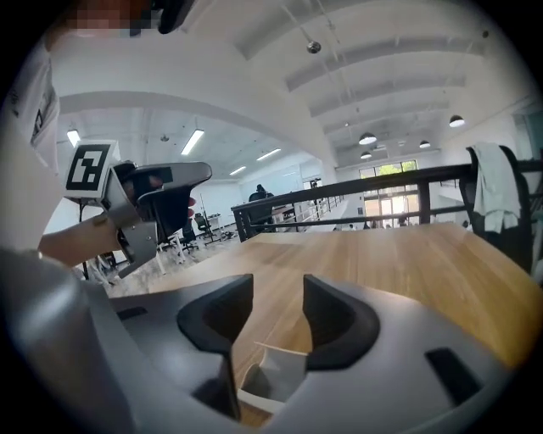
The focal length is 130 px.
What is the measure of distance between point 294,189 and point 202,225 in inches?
178.26

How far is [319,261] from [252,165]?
6185mm

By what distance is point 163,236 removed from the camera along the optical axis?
153 millimetres

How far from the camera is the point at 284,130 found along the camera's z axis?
7.292 feet

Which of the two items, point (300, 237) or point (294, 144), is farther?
point (294, 144)

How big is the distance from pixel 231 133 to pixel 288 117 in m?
2.39

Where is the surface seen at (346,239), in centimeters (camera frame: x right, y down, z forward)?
(33.2, 11.7, 53.4)

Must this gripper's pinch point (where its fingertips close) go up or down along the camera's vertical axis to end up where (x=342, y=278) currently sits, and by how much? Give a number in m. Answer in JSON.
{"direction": "down", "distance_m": 0.120}

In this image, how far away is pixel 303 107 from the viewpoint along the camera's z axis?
314.1cm

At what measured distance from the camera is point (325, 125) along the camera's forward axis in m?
4.30

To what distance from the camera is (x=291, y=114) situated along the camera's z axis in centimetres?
251.6

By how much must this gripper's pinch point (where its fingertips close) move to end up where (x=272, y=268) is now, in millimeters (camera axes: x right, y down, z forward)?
(2, 146, 341)

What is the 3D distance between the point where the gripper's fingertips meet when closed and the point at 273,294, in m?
0.25

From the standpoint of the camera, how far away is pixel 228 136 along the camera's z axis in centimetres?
394.9

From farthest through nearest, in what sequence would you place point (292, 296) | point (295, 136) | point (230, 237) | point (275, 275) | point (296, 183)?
point (296, 183) → point (230, 237) → point (295, 136) → point (275, 275) → point (292, 296)

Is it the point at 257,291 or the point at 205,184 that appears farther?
the point at 205,184

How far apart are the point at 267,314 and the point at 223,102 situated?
1.89m

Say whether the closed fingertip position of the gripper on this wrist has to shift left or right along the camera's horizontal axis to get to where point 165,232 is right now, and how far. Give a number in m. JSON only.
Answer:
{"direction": "left", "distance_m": 0.152}

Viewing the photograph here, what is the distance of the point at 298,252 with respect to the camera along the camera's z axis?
0.54 metres

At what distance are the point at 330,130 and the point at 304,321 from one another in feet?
19.35

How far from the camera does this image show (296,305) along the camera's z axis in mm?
250

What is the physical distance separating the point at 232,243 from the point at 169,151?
405.6cm

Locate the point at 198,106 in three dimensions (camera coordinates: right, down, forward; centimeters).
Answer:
(-81.1, -115.2, 100.2)

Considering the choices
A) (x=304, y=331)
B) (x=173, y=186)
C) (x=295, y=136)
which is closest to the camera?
(x=173, y=186)

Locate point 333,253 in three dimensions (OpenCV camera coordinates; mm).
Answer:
(227, 149, 450)

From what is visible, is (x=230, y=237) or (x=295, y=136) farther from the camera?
(x=230, y=237)

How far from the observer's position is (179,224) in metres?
0.17
